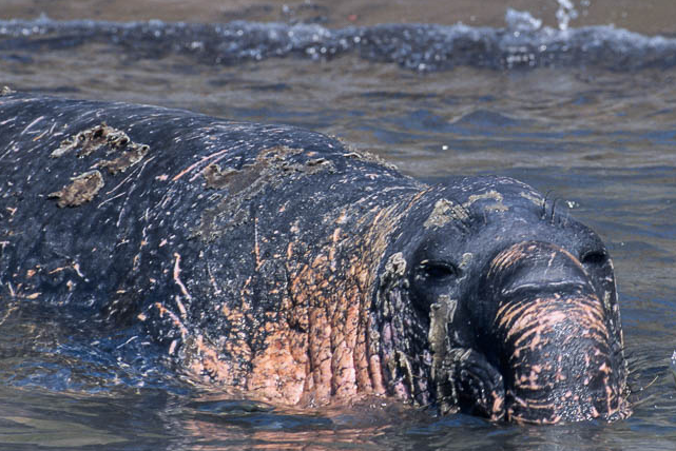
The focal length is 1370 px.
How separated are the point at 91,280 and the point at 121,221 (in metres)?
0.26

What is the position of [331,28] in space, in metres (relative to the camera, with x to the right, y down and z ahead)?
(-0.06, -1.92, 13.38)

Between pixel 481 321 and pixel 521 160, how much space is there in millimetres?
4880

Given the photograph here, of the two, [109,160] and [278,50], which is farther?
[278,50]

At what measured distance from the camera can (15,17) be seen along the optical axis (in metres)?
14.0

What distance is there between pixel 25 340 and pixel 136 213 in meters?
0.65

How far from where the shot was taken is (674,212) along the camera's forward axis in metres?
7.82

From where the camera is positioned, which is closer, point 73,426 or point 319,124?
point 73,426

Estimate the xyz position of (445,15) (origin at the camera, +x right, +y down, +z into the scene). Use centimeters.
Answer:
(107, -209, 1357)

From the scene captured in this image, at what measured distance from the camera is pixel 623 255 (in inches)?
276

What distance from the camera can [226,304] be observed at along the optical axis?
4.99 m

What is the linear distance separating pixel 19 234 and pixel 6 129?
0.70 meters

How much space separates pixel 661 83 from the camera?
11.2 meters

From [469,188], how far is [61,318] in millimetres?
1767

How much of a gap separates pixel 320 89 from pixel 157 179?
594cm

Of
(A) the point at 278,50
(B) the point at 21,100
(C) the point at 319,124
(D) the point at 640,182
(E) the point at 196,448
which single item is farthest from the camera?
(A) the point at 278,50

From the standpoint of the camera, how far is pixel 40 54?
12.6 meters

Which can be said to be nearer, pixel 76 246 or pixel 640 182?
pixel 76 246

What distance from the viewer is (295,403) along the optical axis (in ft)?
15.7

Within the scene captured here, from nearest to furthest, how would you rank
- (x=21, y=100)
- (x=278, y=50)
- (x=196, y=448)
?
(x=196, y=448) < (x=21, y=100) < (x=278, y=50)

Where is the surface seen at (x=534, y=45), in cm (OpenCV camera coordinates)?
(180, -165, 1260)

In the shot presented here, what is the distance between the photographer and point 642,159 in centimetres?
907

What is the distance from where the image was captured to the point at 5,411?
458cm
